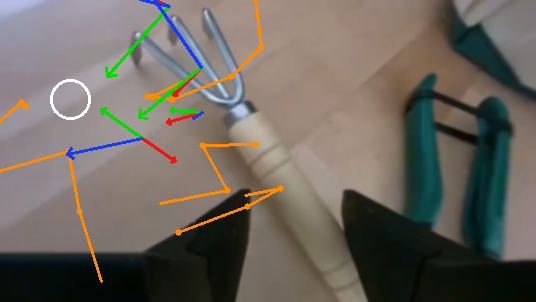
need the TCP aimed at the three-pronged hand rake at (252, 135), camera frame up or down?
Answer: The answer is up.
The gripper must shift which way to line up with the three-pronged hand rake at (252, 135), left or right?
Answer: That's left.
